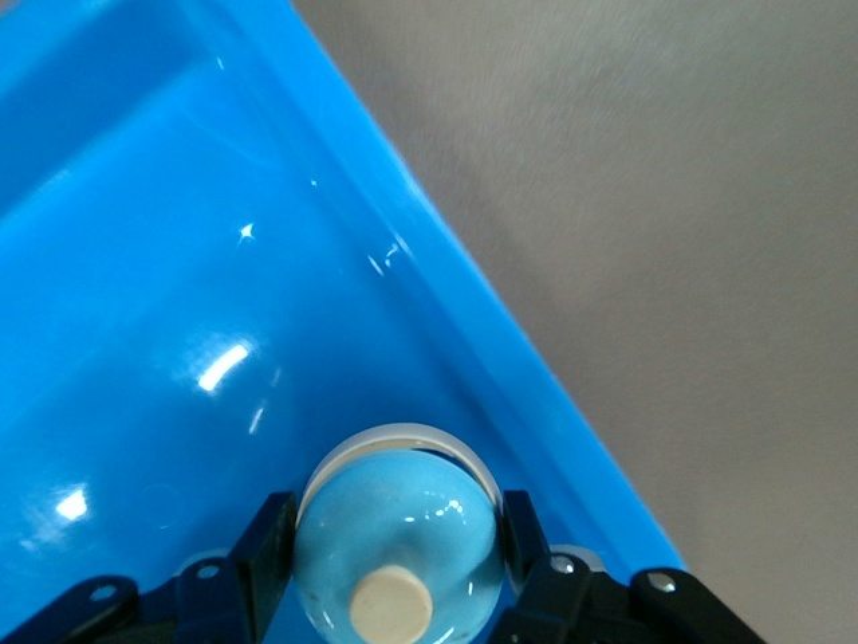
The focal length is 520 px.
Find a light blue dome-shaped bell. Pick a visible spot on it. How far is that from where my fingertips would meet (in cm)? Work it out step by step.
Where the fingertips would meet: at (397, 513), depth ~ 16.4 cm
Light blue dome-shaped bell: at (398, 544), depth ~ 12.4 cm
Ahead = object depth - fingertip depth = 12.4 - 16.4 = -4.0 cm
Right of the fingertips ~ 0.3 cm
Down from the fingertips ~ -0.7 cm
Total distance = sqrt(ahead**2 + right**2 + down**2) = sqrt((-4.0)**2 + 0.3**2 + (-0.7)**2) = 4.1 cm
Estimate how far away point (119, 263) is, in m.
0.17
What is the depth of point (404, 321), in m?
0.17
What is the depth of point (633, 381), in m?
0.18
